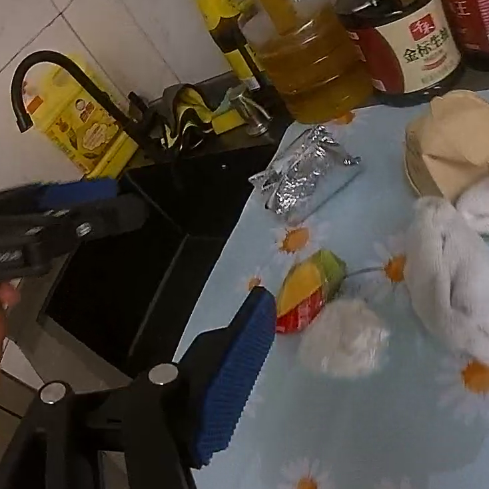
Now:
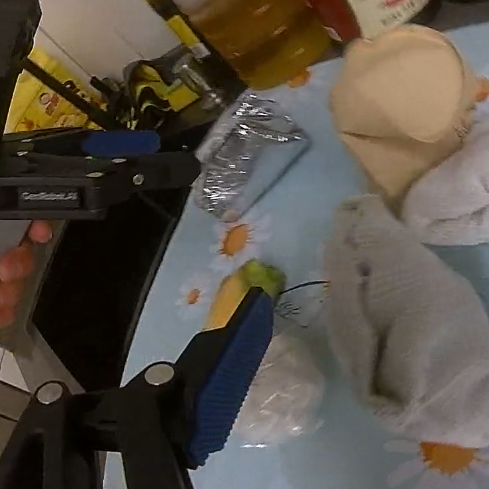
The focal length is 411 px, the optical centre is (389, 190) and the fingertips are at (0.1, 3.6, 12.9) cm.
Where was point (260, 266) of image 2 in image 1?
[330, 254]
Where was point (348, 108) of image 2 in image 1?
[432, 139]
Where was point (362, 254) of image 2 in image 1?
[442, 229]
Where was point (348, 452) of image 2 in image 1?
[405, 386]
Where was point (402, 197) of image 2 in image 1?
[455, 201]
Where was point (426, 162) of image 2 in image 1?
[470, 179]
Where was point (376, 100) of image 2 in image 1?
[449, 136]
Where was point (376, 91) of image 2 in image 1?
[449, 130]
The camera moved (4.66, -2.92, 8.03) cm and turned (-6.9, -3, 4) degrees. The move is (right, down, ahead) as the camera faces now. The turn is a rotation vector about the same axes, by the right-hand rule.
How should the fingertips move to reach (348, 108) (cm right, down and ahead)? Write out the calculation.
In image 1: (432, 139)
Lens distortion: small
With the camera's turn undone = (432, 139) rotated by (6.9, 3, -4) degrees = (450, 83)
Shift in x = 450 - 348 = 102 px
Pixels from centre = 450 - 389 = 61 px
Depth = (focal length * move right - pixels from centre * move ahead) / shift = (411 * 4.66 - 61 * 8.03) / 102 = (1915.26 - 489.83) / 102 = 1425.43 / 102 = 14.0 cm
Right of the camera = (x - centre x) * depth / focal length = (348 - 389) * 14.0 / 411 = -1.4 cm
Down from the camera = (y - centre y) * depth / focal length = (108 - 190) * 14.0 / 411 = -2.8 cm
Offset = (right, down, depth) - fingertips = (-1.4, -2.8, 14.0) - (0.1, 3.6, 12.9) = (-1.5, -6.4, 1.1) cm
If I closed now, would that point be between the fingertips? no
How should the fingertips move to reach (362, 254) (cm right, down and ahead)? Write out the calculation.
In image 1: (442, 229)
Lens distortion: small
With the camera's turn undone = (442, 229) rotated by (6.9, 3, -4) degrees = (465, 175)
Shift in x = 465 - 362 = 103 px
Pixels from centre = 465 - 389 = 76 px
Depth = (focal length * move right - pixels from centre * move ahead) / shift = (411 * 4.66 - 76 * 8.03) / 103 = (1915.26 - 610.28) / 103 = 1304.98 / 103 = 12.7 cm
Right of the camera = (x - centre x) * depth / focal length = (362 - 389) * 12.7 / 411 = -0.8 cm
Down from the camera = (y - centre y) * depth / focal length = (254 - 190) * 12.7 / 411 = 2.0 cm
Offset = (right, down, depth) - fingertips = (-0.8, 2.0, 12.7) - (0.1, 3.6, 12.9) = (-0.9, -1.6, -0.2) cm
If I closed now, would that point be between the fingertips? maybe
